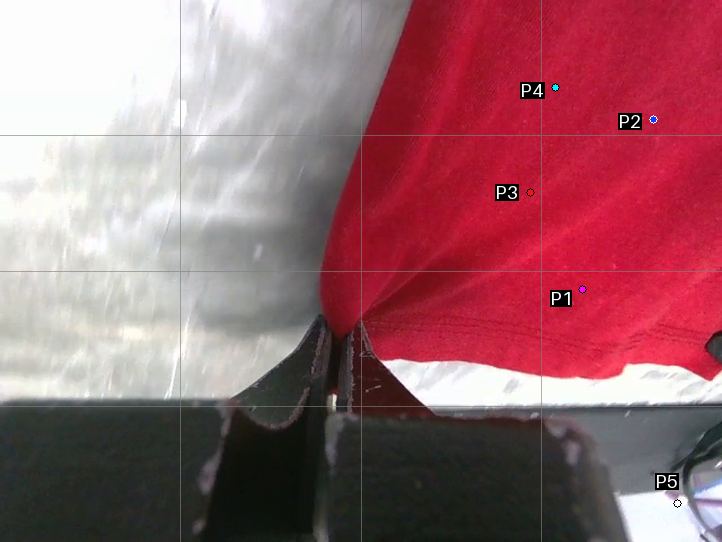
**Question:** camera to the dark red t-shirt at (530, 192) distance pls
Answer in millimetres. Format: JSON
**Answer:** {"result_mm": 135}

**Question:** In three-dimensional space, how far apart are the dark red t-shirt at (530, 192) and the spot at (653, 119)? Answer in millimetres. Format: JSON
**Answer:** {"result_mm": 41}

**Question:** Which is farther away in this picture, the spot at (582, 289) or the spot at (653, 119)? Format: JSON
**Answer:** {"result": "spot at (582, 289)"}

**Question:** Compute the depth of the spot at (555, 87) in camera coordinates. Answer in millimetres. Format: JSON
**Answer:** {"result_mm": 117}

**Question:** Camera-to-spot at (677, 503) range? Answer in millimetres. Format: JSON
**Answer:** {"result_mm": 457}

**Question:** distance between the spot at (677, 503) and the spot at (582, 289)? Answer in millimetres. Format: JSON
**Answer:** {"result_mm": 443}

